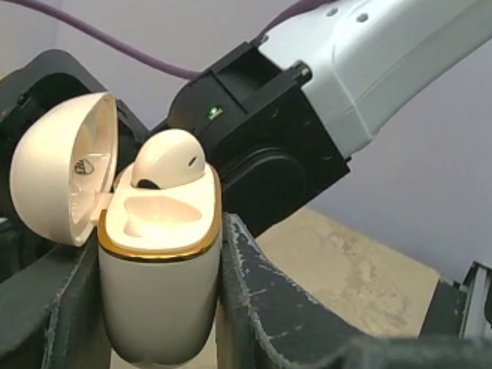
> Quick check: how far is pixel (341, 199) from the charging case at (156, 322) in m? Leave out the unit.
0.730
> What's the camera's distance to pixel (168, 88) in m? Leave out the unit.
0.889
> Please report the distance between the lens and the charging case at (156, 322). Answer in m. Leave out the unit.
0.105
> Depth check: which is nearer the camera, pixel (17, 357) or pixel (341, 199)?
pixel (17, 357)
> please estimate depth for pixel (72, 226)
Answer in m. Leave out the unit.
0.102
> how far is it pixel (168, 88) to pixel (17, 357)
Answer in m. Leave out the unit.
0.850
> Pixel (280, 347) and pixel (355, 86): which of them is farther from the lens?
pixel (355, 86)
> If I drew a straight line from pixel (280, 347) to pixel (432, 66), how long would it be in m? Leave out the unit.
0.229
